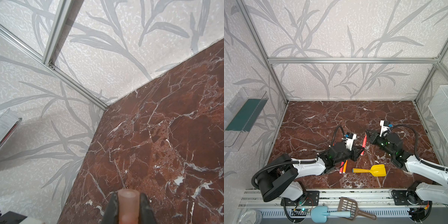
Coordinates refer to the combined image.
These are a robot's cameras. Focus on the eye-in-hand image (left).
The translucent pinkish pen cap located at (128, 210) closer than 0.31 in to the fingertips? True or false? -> False
